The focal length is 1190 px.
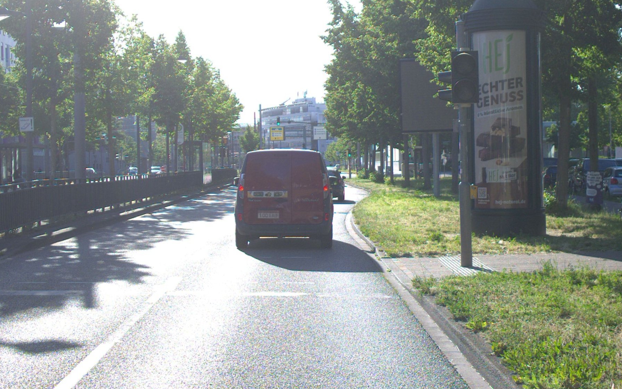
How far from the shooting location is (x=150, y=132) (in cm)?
4358

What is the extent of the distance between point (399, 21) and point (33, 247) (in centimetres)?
2768

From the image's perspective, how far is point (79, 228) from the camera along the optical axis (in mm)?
27171

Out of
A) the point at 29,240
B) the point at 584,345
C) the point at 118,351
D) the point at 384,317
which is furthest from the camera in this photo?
the point at 29,240

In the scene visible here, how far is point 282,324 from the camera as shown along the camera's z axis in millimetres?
11890

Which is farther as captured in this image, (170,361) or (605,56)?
(605,56)

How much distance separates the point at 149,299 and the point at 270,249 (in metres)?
8.18

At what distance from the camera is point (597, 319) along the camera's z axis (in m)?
10.6

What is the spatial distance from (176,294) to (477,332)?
5.07 meters

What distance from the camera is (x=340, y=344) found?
10666 millimetres

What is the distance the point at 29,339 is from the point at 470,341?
398 centimetres

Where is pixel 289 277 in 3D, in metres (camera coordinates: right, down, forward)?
(-0.30, 1.16, 16.77)

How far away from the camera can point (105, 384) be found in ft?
28.3

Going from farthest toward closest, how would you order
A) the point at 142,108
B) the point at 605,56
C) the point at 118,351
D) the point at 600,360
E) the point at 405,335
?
1. the point at 142,108
2. the point at 605,56
3. the point at 405,335
4. the point at 118,351
5. the point at 600,360

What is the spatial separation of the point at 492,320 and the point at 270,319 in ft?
8.06

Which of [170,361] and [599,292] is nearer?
[170,361]

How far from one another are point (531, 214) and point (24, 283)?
34.9 feet

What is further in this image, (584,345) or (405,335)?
(405,335)

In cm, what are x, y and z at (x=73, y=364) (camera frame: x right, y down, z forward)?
(-189, 134, 952)

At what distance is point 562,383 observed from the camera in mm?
7846

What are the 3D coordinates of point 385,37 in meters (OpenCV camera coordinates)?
(3.20, -6.71, 51.34)

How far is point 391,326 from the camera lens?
11.9 metres

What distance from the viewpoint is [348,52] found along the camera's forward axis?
2292 inches
